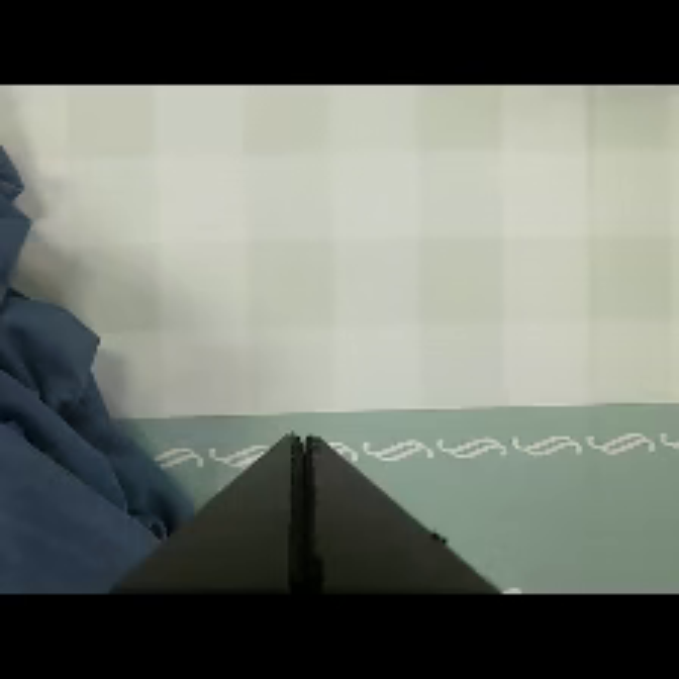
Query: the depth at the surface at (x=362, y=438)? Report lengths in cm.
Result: 33.1
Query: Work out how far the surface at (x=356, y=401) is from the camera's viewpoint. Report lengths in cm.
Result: 33.0
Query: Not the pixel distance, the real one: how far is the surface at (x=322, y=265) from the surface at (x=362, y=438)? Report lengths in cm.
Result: 8.0
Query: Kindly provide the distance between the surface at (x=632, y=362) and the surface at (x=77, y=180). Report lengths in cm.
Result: 26.5
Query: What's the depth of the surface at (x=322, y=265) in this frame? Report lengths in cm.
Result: 32.9
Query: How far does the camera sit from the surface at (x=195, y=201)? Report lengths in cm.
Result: 32.6
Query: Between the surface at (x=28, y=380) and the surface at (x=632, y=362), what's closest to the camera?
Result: surface at (x=28, y=380)
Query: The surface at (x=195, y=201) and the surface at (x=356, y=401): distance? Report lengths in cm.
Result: 11.5
